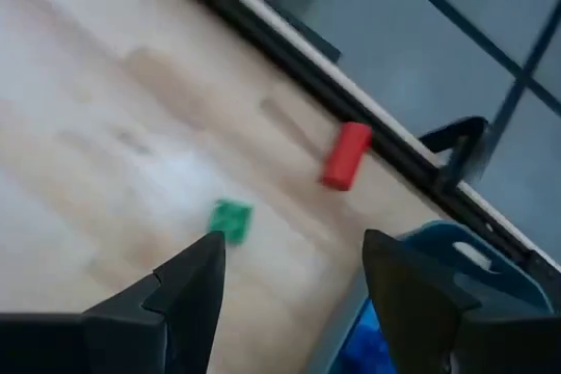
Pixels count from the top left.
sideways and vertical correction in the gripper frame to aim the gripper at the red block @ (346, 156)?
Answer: Right 6.9 centimetres and down 2.5 centimetres.
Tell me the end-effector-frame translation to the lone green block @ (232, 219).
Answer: Left 3.3 centimetres, down 6.6 centimetres and forward 15.6 centimetres.
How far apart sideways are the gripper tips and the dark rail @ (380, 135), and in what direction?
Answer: Right 10.8 centimetres.
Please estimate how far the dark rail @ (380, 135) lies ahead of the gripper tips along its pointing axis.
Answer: 23.3 centimetres.
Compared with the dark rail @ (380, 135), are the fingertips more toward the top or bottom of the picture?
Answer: Bottom.
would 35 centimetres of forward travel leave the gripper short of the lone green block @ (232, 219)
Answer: Nope.
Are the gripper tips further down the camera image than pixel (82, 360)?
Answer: Nope.
